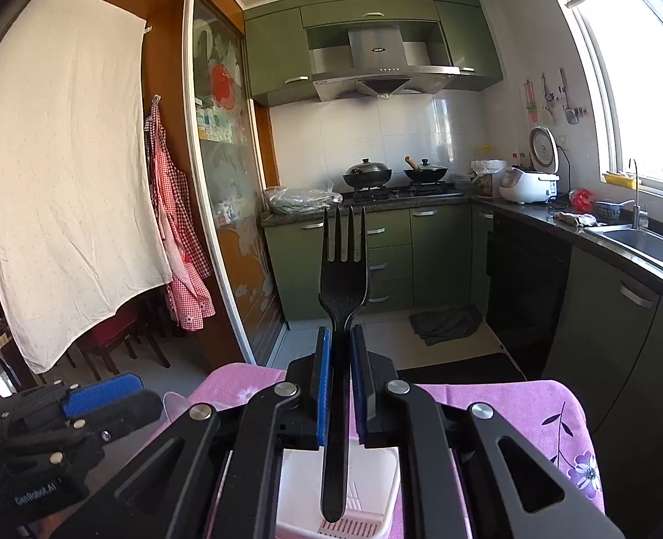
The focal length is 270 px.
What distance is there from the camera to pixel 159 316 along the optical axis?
6.356 feet

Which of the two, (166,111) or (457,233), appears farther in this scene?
(457,233)

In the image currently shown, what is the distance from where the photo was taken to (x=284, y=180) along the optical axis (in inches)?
79.63

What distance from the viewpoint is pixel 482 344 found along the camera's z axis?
4.502 ft

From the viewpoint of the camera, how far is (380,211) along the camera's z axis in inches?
60.25

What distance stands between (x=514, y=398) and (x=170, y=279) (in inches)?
46.58

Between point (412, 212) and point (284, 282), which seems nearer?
point (412, 212)

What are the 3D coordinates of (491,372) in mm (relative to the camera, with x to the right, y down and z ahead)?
(809, 522, 1132)

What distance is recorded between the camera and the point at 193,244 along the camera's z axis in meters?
1.062

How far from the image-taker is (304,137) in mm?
1905

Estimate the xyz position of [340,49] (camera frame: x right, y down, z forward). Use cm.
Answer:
(6.5, -171.5, 160.7)

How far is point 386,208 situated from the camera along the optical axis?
1.521 meters

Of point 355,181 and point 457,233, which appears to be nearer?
point 457,233

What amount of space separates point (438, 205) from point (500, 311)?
705 millimetres

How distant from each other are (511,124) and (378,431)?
6.974 feet

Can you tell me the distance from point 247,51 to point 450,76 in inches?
53.12

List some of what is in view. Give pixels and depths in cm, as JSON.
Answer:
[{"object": "pink floral cloth", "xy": [515, 404], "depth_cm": 26.6}, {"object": "white plastic utensil holder", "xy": [294, 501], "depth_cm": 20.6}, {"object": "black plastic fork", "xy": [344, 267], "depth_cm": 14.3}]

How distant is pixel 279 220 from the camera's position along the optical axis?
160.1 centimetres
